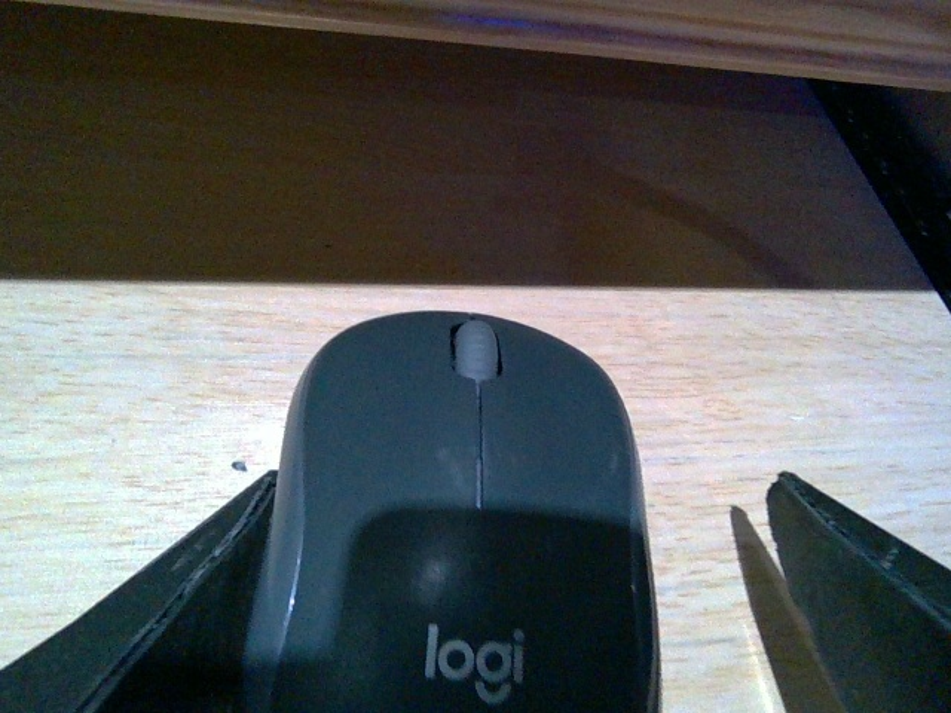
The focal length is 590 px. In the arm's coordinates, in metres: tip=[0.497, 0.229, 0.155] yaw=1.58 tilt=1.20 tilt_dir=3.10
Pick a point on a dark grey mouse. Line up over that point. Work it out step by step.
Dark grey mouse: pixel (459, 507)
Spot straight below the gripper: (522, 496)
Offset right in the image ≈ -0.012 m
Offset up in the image ≈ -0.010 m
Image right, in the arm's axes = (cos(yaw), sin(yaw)) = (cos(1.58), sin(1.58)) = (-0.009, 1.000)
Image up, in the arm's axes = (-sin(yaw), cos(yaw)) = (-1.000, -0.009)
Move = offset right × image right + offset up × image up = -0.012 × (-0.009, 1.000) + (-0.010) × (-1.000, -0.009) = (0.010, -0.012) m
Goal = tip + move = (0.497, 0.229) + (0.010, -0.012) = (0.507, 0.217) m
Distance to move = √(0.010² + (-0.012)²) = 0.016 m
Already lined up (within 0.02 m)? 0.016 < 0.02, so yes
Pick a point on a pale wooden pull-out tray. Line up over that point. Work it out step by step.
Pale wooden pull-out tray: pixel (132, 372)
Spot straight below the gripper: (522, 496)
Offset right in the image ≈ -0.074 m
Offset up in the image ≈ 0.024 m
Image right, in the arm's axes = (cos(yaw), sin(yaw)) = (cos(1.58), sin(1.58)) = (-0.009, 1.000)
Image up, in the arm's axes = (-sin(yaw), cos(yaw)) = (-1.000, -0.009)
Move = offset right × image right + offset up × image up = -0.074 × (-0.009, 1.000) + 0.024 × (-1.000, -0.009) = (-0.023, -0.074) m
Goal = tip + move = (0.497, 0.229) + (-0.023, -0.074) = (0.474, 0.155) m
Distance to move = √((-0.023)² + (-0.074)²) = 0.077 m
Already lined up (within 0.02 m)? 0.077 ≥ 0.02, so no
